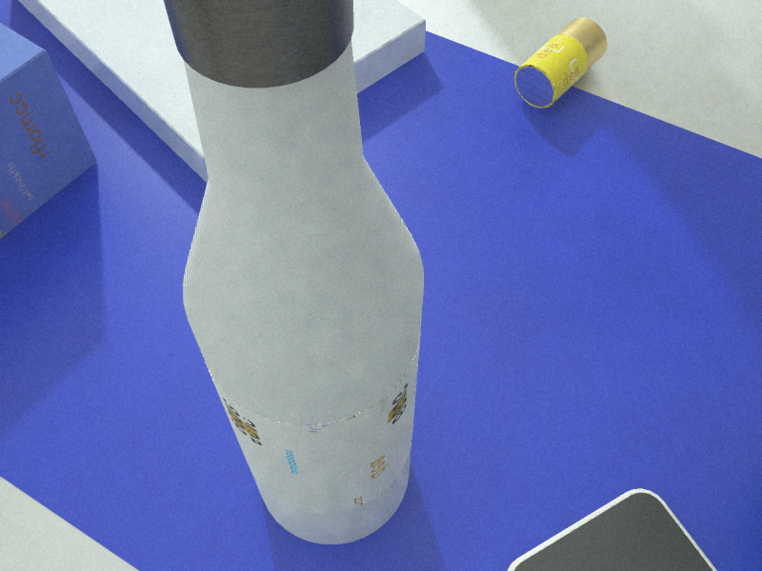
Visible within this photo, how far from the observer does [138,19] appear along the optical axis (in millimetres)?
424

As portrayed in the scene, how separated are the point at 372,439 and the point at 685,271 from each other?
20.8cm

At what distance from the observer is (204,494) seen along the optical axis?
30.4 cm

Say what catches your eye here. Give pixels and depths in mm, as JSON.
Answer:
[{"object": "battery", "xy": [560, 62], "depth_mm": 402}]

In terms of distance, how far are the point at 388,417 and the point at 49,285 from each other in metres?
0.21

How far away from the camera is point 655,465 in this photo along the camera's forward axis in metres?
0.31

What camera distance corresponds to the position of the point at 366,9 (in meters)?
0.43

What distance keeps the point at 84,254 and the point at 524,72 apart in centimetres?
23.9

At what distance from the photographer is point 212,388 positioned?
329 millimetres

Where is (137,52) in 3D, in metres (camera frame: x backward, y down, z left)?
(-0.410, -0.122, 0.128)

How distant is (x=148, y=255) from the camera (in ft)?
1.20

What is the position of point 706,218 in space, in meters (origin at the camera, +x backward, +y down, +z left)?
(-0.377, -0.033, -0.158)

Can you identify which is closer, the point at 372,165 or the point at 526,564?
the point at 526,564

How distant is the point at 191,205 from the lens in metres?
0.38

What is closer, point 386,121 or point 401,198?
point 401,198

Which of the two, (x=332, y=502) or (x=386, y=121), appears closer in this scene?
(x=332, y=502)

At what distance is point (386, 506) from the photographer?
282mm

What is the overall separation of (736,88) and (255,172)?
370 millimetres
